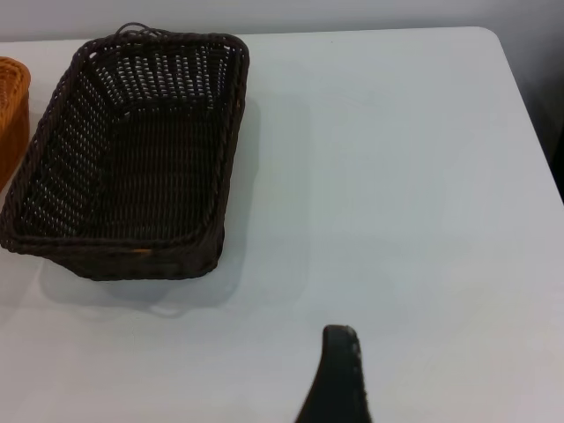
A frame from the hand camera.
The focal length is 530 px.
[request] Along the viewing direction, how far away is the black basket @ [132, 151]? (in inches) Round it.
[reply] Around 24 inches.
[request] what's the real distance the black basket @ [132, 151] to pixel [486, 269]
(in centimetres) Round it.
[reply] About 40 centimetres, straight-line.
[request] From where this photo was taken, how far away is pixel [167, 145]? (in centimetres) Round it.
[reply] It's 62 centimetres away.
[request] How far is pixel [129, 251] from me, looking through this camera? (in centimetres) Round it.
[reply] 44 centimetres from the camera.
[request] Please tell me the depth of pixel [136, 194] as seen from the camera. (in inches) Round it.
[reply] Somewhere near 23 inches.
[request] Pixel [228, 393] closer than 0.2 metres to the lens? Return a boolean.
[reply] false
